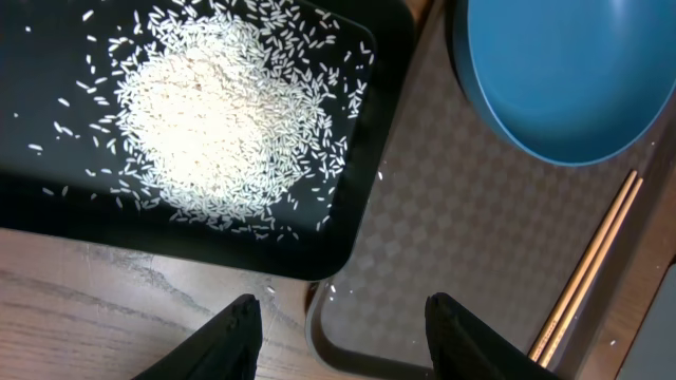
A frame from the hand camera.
find the forward offset of the black tray at (40, 64) from the fingertips along the tool axis
(Unit: cm) Roughly is fine.
13 cm
Could you work out how far sideways the hand must move to line up with the black tray at (40, 64) in cm? Roughly is fine.
Left: 17 cm
